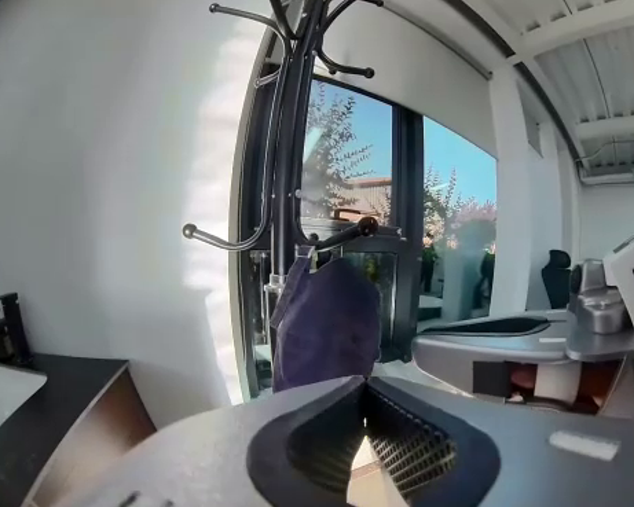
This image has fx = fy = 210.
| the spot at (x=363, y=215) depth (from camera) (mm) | 938 |
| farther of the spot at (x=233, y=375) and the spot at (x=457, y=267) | spot at (x=457, y=267) |
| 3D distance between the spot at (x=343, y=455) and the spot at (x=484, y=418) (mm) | 67 |
